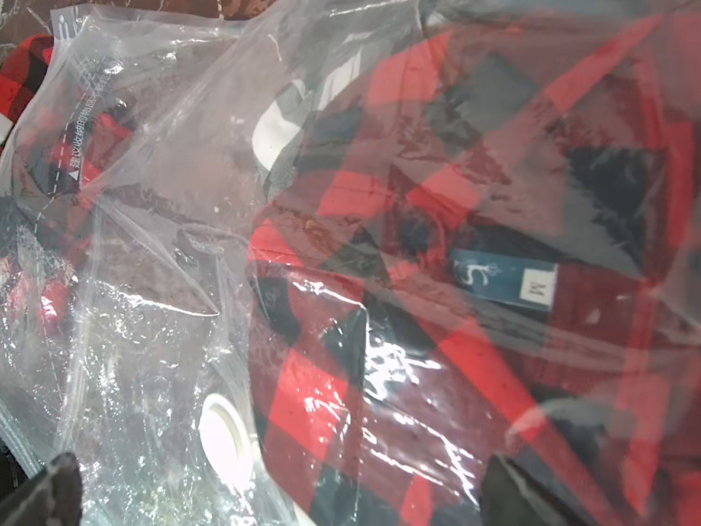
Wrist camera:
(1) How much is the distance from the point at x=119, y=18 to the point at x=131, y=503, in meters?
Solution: 0.443 m or so.
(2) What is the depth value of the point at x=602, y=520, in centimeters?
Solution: About 17.8 cm from the camera.
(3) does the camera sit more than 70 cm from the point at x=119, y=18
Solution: no
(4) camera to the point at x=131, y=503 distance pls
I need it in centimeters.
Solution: Looks like 32.2 cm.
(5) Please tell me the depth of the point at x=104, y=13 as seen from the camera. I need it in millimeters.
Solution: Depth: 390 mm.
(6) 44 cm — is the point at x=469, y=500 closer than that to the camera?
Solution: yes
